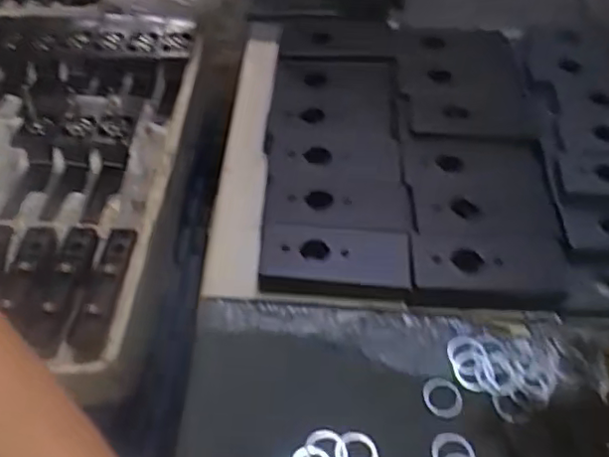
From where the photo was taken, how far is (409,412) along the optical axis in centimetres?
39.9

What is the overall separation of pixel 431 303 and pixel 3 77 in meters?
0.732

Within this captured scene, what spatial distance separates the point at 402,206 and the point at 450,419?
0.523 feet

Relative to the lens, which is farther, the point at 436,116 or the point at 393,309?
the point at 436,116

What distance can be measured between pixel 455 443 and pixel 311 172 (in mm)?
225

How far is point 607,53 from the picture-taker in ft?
1.946

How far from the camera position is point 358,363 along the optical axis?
420 millimetres

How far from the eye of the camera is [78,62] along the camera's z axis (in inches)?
34.16

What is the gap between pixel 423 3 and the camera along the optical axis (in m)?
0.691

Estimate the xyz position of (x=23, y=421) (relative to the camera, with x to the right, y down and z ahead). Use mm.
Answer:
(-154, 106, 335)

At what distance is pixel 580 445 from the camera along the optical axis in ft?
1.287

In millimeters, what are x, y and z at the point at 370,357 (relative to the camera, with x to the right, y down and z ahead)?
(44, 87, 423)

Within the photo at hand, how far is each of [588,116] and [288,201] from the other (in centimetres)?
26.1

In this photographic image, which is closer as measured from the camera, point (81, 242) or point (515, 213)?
point (515, 213)

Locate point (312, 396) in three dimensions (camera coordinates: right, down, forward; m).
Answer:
(0.005, 0.109, 0.403)

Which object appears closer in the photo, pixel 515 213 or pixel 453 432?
pixel 453 432

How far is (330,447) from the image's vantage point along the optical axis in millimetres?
387

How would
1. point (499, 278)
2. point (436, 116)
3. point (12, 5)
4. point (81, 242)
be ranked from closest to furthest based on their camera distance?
1. point (499, 278)
2. point (436, 116)
3. point (81, 242)
4. point (12, 5)

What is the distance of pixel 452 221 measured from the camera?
1.534ft

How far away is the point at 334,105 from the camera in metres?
0.548

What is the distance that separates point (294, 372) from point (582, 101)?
1.107ft

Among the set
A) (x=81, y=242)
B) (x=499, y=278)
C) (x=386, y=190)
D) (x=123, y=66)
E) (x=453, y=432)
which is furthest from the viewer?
(x=123, y=66)

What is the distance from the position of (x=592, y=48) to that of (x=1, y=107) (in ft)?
2.318
